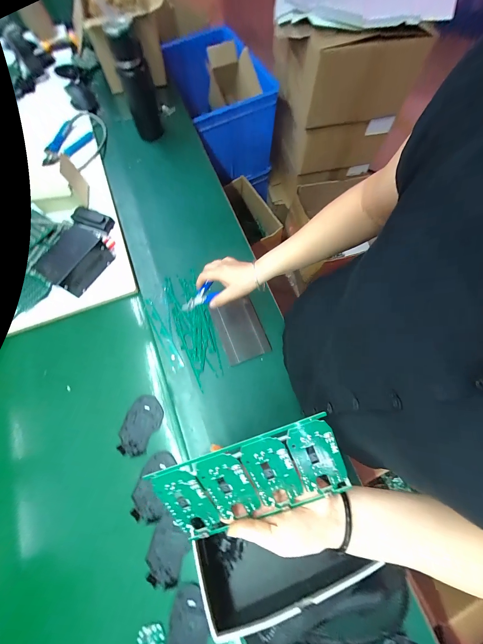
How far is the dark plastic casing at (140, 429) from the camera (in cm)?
51.6
